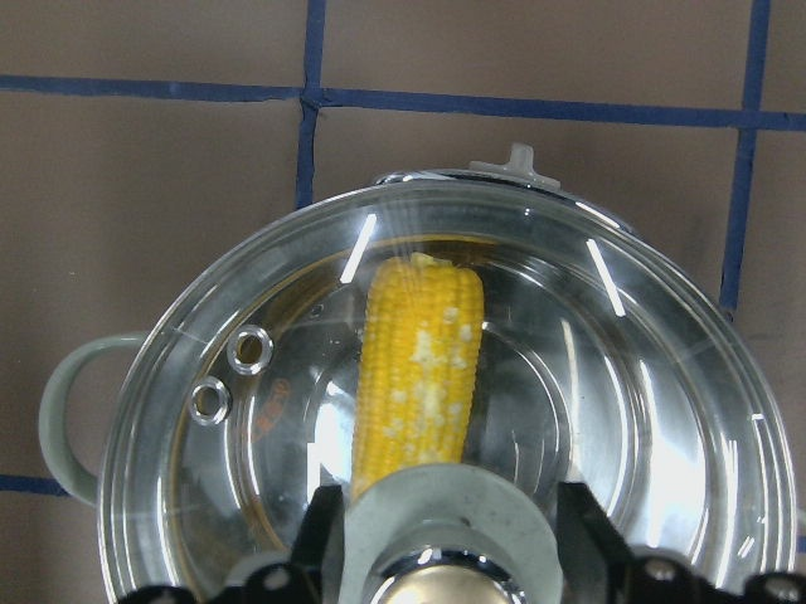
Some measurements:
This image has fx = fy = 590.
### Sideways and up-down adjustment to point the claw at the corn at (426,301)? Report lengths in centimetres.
Shift 0 cm left and 5 cm up.

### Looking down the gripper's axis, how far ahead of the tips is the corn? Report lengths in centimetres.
8 cm in the pointing direction.

